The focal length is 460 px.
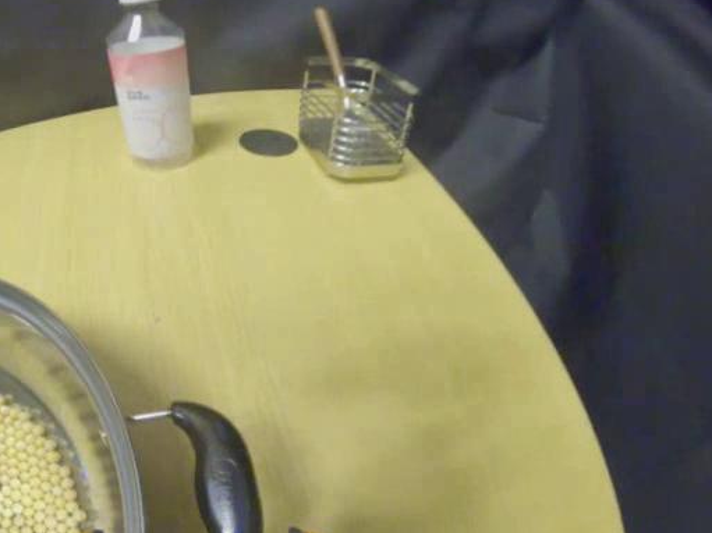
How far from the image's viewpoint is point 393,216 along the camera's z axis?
390 millimetres

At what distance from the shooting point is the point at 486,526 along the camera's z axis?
0.214 meters

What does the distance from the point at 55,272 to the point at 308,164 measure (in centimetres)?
25.4

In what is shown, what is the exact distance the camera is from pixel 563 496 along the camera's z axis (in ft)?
0.792

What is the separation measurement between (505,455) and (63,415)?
0.843 feet

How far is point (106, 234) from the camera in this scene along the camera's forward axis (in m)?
0.299

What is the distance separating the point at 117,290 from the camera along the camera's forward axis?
10.39 inches

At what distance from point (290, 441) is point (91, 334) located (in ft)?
0.469

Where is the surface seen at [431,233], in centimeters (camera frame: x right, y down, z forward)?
(6.6, -3.4, 38.7)

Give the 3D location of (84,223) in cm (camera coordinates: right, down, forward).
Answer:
(-20.5, -4.7, 30.3)

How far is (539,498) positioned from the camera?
9.27 inches

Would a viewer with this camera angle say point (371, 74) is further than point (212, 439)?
Yes

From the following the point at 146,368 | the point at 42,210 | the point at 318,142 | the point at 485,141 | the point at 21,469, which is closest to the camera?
the point at 21,469

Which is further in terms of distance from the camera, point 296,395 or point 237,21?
point 237,21

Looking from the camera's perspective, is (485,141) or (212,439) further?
(485,141)

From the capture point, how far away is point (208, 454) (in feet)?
0.448

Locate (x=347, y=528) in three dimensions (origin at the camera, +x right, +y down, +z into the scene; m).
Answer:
(0.005, 0.148, 0.194)

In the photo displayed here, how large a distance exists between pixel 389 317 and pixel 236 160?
223 millimetres

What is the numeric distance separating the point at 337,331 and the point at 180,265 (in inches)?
4.72

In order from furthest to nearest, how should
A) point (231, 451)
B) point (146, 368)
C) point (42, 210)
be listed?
point (42, 210) > point (146, 368) > point (231, 451)

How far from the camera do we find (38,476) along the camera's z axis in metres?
0.160

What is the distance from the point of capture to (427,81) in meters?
0.602

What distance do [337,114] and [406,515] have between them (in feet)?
1.114
